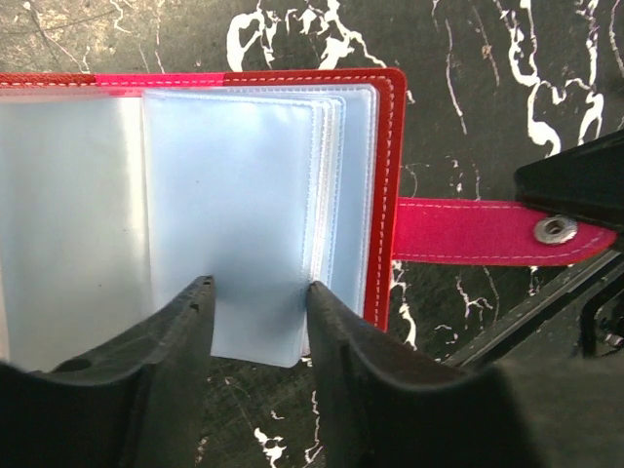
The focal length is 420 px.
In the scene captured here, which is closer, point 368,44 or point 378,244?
point 378,244

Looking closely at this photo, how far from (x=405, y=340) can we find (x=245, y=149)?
159mm

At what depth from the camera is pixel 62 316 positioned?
12.7cm

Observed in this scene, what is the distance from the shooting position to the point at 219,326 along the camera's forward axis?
151 mm

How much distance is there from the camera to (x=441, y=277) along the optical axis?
0.241 meters

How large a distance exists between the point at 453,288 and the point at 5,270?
21.9cm

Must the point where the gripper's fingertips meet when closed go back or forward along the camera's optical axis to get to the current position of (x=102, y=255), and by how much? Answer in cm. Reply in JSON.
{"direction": "back", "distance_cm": 1.9}

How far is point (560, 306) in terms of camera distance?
0.318m

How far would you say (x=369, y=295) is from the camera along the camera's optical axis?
5.99 inches

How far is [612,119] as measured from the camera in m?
0.282

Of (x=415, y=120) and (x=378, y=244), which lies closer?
(x=378, y=244)

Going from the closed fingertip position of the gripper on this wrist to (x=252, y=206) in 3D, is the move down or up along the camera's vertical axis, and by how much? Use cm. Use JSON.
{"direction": "up", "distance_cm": 2.8}

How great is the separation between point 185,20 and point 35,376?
133 millimetres

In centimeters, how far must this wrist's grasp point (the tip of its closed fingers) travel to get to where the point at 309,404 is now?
10.0

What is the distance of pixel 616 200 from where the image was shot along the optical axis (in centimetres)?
11.0

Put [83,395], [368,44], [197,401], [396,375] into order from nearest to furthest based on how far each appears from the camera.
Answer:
[83,395]
[396,375]
[197,401]
[368,44]

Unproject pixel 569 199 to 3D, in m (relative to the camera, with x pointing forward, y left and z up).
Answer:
(0.117, -0.067, 0.009)

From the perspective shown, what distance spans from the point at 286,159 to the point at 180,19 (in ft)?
0.200

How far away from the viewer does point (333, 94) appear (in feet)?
0.430

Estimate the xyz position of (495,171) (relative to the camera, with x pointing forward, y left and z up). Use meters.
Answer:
(0.239, -0.098, 0.034)

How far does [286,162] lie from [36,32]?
8.4cm

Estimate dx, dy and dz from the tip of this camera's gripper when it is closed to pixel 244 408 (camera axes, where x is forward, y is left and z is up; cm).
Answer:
(4.8, 1.3, -6.3)

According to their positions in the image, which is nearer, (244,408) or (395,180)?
(395,180)

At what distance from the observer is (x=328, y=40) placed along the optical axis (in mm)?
167

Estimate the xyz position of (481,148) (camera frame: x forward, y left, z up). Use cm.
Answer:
(22.9, -8.7, 4.4)

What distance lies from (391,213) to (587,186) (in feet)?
0.170

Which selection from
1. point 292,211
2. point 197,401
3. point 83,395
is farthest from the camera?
point 292,211
